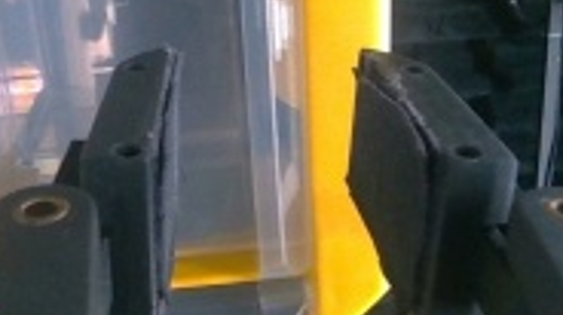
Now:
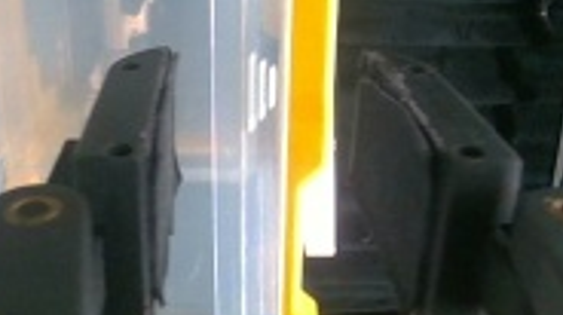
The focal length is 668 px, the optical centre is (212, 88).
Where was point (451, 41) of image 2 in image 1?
[424, 37]
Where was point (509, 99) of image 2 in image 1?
[487, 90]
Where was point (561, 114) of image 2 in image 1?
[540, 101]
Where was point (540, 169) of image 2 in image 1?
[524, 159]
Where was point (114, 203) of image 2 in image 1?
on the gripper
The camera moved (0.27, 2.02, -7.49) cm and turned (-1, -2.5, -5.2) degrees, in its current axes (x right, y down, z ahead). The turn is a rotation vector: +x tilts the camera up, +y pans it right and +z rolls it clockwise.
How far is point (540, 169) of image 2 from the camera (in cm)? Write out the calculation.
Match in image 1: (524, 159)
Lens distortion: small
Corrected for the turn = (524, 159) rotated by (1, 2.5, 5.2) degrees = (552, 178)
Parallax in x = 552 - 540 = 12 px
Pixels from centre = 552 - 212 = 340 px
Depth = (focal length × move right - pixels from centre × move ahead) / parallax = (668 × 0.27 - 340 × (-7.49)) / 12 = (180.36 - (-2546.6)) / 12 = 2726.96 / 12 = 227.2 cm
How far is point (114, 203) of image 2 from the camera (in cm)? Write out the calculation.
Match in image 1: it moves with the camera, so can't triangulate
Depth ≈ 7.9 cm
